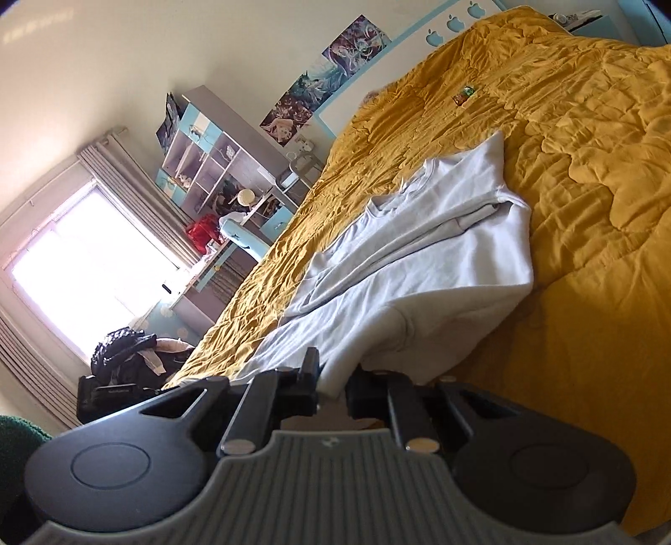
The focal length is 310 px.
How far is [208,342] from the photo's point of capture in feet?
3.310

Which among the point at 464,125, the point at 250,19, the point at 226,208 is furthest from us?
the point at 226,208

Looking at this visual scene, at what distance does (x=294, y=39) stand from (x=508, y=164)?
2.140 metres

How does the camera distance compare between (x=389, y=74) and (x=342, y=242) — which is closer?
(x=342, y=242)

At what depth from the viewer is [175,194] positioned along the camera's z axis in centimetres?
287.9

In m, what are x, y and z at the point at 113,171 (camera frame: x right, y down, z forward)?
(-2.294, -1.174, 2.559)

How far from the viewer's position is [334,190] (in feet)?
4.921

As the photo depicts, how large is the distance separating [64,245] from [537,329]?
3.483 metres

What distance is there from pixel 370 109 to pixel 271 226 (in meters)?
1.262

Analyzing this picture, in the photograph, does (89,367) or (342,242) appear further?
(89,367)

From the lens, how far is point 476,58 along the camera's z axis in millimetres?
1123

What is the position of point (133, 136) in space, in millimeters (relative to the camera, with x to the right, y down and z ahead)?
(-2289, -1700, 2809)

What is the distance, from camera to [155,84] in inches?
88.48

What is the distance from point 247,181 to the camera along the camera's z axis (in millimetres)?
2743

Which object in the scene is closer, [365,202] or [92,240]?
[365,202]

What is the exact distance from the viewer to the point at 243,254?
10.911 feet

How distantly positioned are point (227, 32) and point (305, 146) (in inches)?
47.27

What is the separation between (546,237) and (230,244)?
2.682 m

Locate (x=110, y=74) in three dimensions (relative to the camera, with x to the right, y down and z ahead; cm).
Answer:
(-227.4, -215.0, 207.8)

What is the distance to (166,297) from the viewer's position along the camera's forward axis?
2679mm

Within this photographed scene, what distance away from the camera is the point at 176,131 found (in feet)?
7.679

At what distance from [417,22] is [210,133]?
1.780 metres

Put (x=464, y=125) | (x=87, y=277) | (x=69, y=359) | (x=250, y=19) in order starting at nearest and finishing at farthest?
(x=464, y=125), (x=250, y=19), (x=69, y=359), (x=87, y=277)
